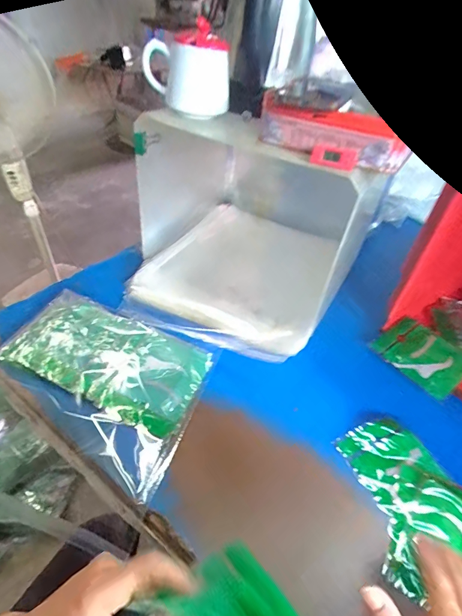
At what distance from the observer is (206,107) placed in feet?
1.840

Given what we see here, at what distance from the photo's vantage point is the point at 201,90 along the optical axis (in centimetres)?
54.0

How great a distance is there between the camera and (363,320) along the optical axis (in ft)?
2.084

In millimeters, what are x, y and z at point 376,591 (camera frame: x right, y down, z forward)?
(114, 222, 285)

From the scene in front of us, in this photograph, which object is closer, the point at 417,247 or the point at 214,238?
the point at 417,247

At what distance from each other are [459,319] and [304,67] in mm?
497

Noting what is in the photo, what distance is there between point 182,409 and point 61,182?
6.403 feet

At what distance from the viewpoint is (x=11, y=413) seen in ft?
3.719

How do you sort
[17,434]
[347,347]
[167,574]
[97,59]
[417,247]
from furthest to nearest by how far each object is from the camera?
[97,59], [17,434], [347,347], [417,247], [167,574]

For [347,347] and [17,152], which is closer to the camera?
[347,347]

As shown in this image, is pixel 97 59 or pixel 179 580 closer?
pixel 179 580

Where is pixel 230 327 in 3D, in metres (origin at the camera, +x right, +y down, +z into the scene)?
(-0.002, 0.033, 0.608)

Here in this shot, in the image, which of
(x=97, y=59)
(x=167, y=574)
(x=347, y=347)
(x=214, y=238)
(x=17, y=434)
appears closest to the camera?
(x=167, y=574)

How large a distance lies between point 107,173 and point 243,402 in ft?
7.164

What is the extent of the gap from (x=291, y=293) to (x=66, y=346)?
0.515 meters

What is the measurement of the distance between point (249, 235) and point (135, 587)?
71.6cm

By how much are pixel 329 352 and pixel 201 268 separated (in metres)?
0.319

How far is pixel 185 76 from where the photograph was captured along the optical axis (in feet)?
1.699

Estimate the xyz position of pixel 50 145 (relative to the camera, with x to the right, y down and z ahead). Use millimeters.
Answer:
(-924, -831, 1864)

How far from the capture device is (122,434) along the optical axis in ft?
1.512

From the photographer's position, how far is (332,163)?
0.445 metres

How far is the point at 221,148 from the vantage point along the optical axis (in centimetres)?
79.6

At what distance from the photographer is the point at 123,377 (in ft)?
1.668
